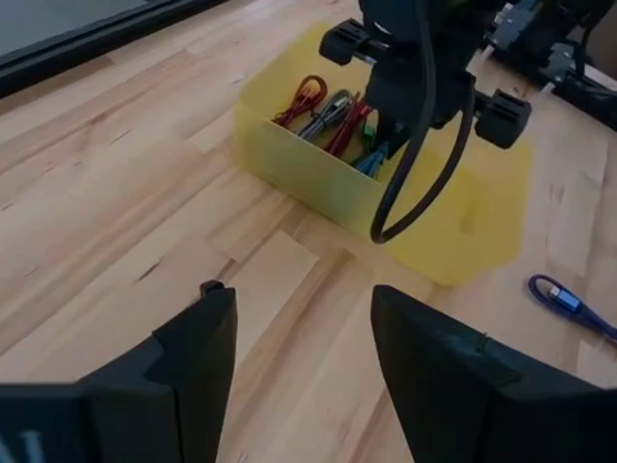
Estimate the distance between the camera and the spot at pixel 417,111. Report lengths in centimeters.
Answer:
31.4
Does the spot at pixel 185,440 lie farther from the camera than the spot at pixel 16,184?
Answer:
no
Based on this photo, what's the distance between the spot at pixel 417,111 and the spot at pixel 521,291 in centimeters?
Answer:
21.4
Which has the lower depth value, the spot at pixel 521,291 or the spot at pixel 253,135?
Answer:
spot at pixel 253,135
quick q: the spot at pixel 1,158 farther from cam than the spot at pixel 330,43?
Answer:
no
